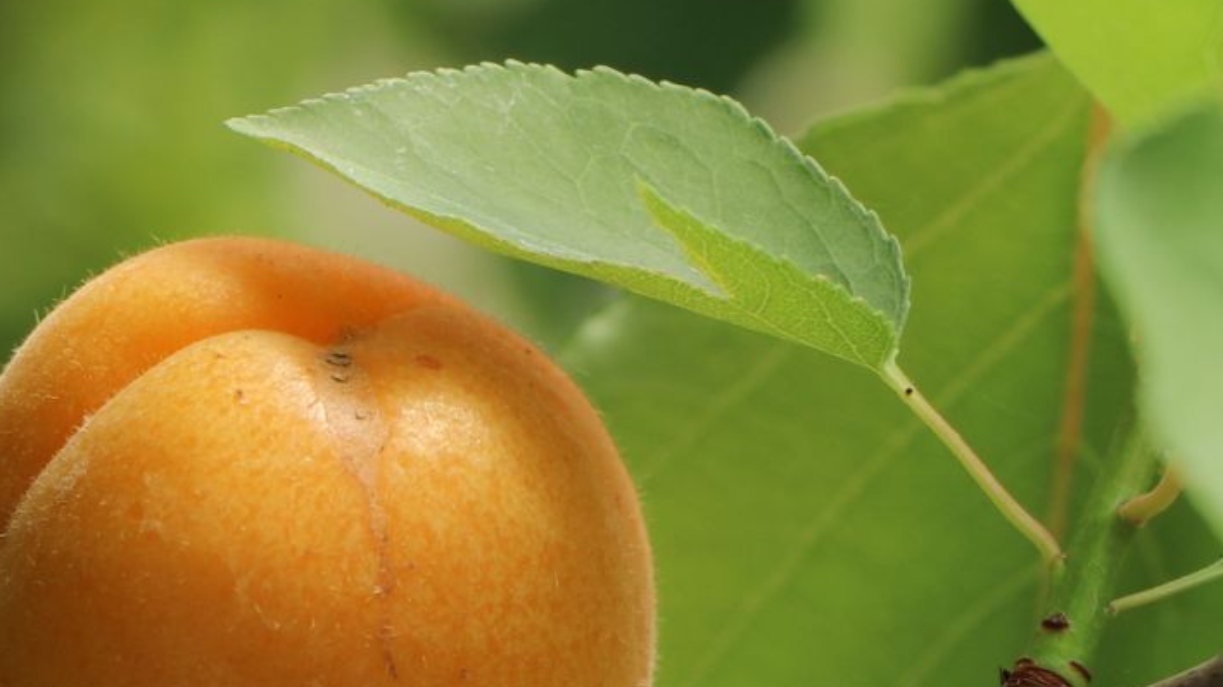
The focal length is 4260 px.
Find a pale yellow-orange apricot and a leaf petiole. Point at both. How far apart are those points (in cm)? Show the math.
Pale yellow-orange apricot: pixel (273, 682), depth ≈ 22.2 cm
Leaf petiole: pixel (973, 465), depth ≈ 23.6 cm
Difference in the image plane ≈ 4.2 cm
Depth difference = 23.6 - 22.2 = 1.4 cm
Total distance = √(difference in the image plane² + depth difference²) = √(4.2² + 1.4²) = 4.4 cm
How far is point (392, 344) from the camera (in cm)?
23.0
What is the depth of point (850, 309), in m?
0.23
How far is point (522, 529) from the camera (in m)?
0.22
